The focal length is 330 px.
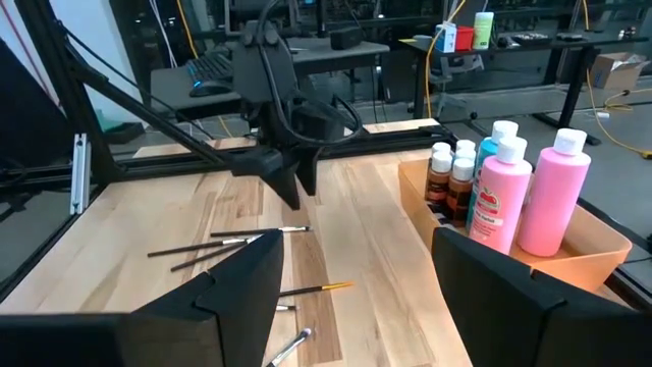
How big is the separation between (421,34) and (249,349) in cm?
381.1

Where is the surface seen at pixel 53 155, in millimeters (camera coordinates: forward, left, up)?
(2574, 2206, 216)

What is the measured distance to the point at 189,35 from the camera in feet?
10.087

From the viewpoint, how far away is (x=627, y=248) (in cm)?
34.2

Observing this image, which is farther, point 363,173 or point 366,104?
point 366,104

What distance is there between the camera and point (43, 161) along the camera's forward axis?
249.8 centimetres

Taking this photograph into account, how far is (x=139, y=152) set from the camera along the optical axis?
789 mm

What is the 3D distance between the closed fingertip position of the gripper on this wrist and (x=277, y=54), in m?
0.264

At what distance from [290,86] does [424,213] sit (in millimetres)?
241

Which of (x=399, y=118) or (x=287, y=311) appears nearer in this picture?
(x=287, y=311)

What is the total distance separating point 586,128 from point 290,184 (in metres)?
3.365

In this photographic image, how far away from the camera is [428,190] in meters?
0.501

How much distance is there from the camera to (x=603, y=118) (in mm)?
3071

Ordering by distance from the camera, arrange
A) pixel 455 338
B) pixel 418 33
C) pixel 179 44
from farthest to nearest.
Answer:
1. pixel 418 33
2. pixel 179 44
3. pixel 455 338

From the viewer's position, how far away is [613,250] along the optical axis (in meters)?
0.362

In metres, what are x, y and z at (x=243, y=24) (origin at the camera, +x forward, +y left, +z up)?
(0.357, 0.097, 0.172)

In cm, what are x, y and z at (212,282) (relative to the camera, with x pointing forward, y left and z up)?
(6.7, 2.5, -2.0)

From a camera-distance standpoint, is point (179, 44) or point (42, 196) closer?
point (42, 196)

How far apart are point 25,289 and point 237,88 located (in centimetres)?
39.2

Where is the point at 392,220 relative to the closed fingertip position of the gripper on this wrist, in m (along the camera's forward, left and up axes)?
(0.403, -0.082, -0.040)

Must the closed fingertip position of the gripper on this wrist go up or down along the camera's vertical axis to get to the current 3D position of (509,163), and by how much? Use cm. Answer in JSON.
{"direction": "up", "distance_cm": 3.9}

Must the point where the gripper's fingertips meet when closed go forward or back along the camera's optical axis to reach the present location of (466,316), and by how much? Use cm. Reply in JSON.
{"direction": "back", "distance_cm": 2.5}

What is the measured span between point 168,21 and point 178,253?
3367 millimetres

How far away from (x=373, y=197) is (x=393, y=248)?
13.3 centimetres

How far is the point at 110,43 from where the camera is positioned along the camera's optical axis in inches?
118.92

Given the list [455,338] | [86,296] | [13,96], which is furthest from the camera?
[13,96]

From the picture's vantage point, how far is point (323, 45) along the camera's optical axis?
3.870 ft
